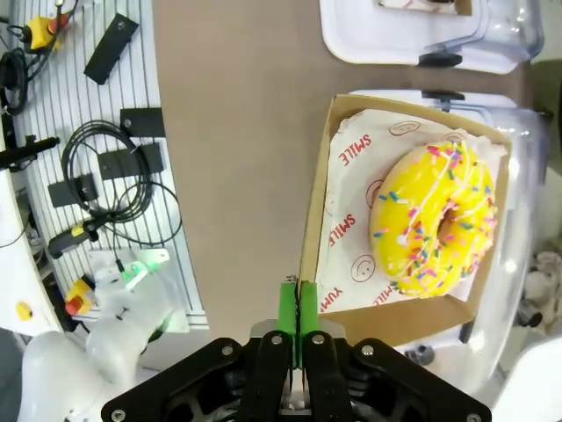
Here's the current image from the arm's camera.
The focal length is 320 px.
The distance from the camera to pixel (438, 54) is 33 centimeters.
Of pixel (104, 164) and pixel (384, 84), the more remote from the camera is pixel (104, 164).
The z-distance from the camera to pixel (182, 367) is 9 centimeters.
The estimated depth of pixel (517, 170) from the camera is 41 centimeters.
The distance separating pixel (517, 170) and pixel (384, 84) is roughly 26 centimeters.
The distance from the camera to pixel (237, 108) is 43 centimeters.
